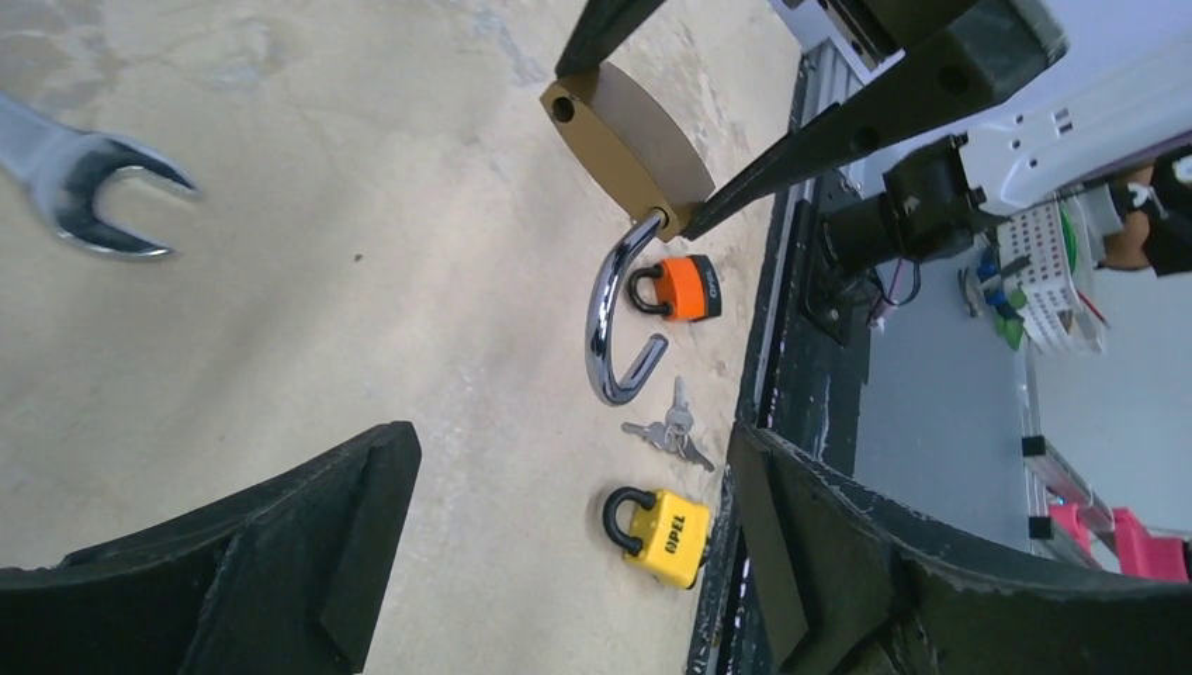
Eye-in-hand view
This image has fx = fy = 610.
The true width of the yellow padlock near [664, 542] is 4.4 cm.
Along the camera's viewing axis, the yellow padlock near [664, 542] is 33.5 cm out.
The nearer to the camera, of the orange padlock near [685, 280] and the wrench near [59, 161], is the wrench.
